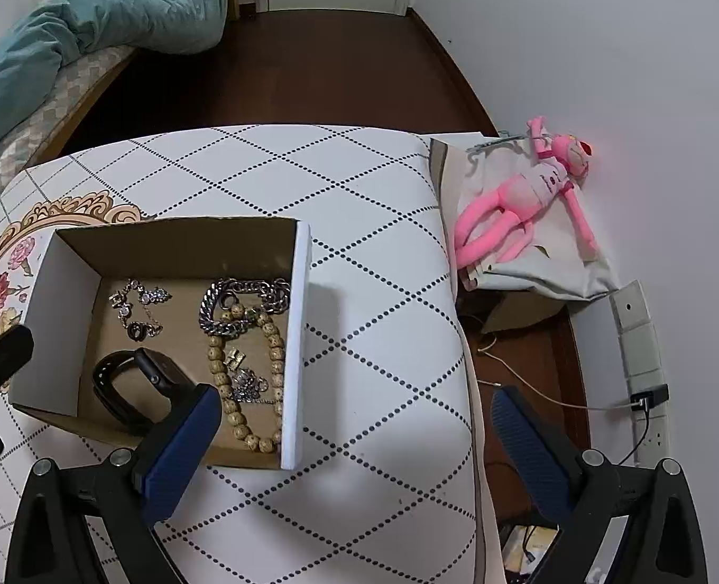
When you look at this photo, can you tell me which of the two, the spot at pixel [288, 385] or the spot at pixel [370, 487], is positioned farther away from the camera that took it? Of the spot at pixel [288, 385] and the spot at pixel [370, 487], the camera is farther from the spot at pixel [370, 487].
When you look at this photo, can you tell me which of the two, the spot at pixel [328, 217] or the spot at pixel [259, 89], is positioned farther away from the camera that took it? Of the spot at pixel [328, 217] and the spot at pixel [259, 89], the camera is farther from the spot at pixel [259, 89].
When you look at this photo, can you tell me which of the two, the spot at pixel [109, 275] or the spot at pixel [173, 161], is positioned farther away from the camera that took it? Of the spot at pixel [109, 275] and the spot at pixel [173, 161], the camera is farther from the spot at pixel [173, 161].
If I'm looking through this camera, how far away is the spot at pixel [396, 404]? The distance between the camera and the spot at pixel [396, 404] comes out to 19.6 centimeters.
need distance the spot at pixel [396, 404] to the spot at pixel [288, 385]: Measured in 3D, the distance from the spot at pixel [396, 404] to the spot at pixel [288, 385] is 9.3 centimeters.
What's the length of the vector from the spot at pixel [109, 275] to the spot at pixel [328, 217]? The distance of the spot at pixel [109, 275] from the spot at pixel [328, 217] is about 18.1 centimeters.
